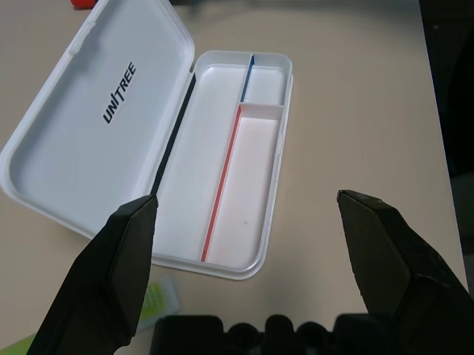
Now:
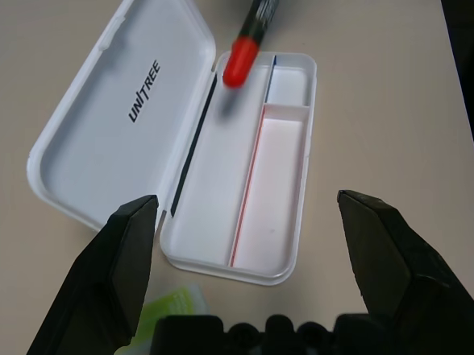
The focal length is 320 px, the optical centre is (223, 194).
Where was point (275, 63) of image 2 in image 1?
[252, 63]
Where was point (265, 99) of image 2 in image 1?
[242, 98]
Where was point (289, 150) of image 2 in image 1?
[263, 148]
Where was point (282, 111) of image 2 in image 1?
[257, 110]
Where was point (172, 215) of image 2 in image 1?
hidden
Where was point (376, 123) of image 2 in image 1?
[349, 122]
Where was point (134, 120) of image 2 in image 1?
[108, 121]
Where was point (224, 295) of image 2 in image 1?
[196, 289]
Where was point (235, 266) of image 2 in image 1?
[207, 261]
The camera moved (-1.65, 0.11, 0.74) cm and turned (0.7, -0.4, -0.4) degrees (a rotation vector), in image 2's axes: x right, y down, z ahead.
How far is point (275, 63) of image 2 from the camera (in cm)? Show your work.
In image 1: (252, 63)
Lens distortion: small
Without the rotation = (252, 63) rotated by (-0.7, 0.4, 0.4) degrees = (255, 68)
Parallax in x = 255 - 275 = -20 px
Pixels from centre = 255 - 223 = 32 px
Depth = (focal length * move right - pixels from centre * move ahead) / parallax = (320 * (-1.65) - 32 * 0.74) / (-20) = (-528 - 23.68) / (-20) = -551.68 / (-20) = 27.6 cm
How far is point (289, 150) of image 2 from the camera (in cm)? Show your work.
In image 1: (263, 148)
Lens distortion: small
Without the rotation = (263, 148) rotated by (-0.7, 0.4, 0.4) degrees = (266, 152)
Parallax in x = 266 - 289 = -23 px
Pixels from centre = 266 - 223 = 43 px
Depth = (focal length * move right - pixels from centre * move ahead) / parallax = (320 * (-1.65) - 43 * 0.74) / (-23) = (-528 - 31.82) / (-23) = -559.82 / (-23) = 24.3 cm
